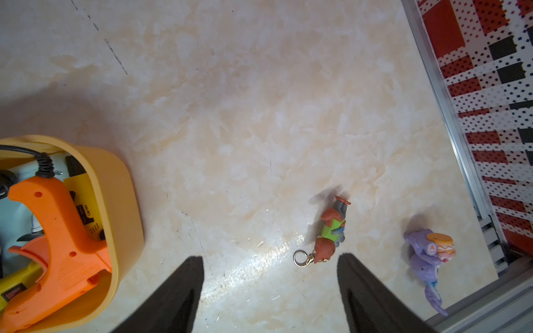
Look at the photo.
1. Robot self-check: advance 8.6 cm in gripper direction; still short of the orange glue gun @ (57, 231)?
No.
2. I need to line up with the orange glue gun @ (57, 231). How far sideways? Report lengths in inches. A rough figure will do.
Left by 8 in.
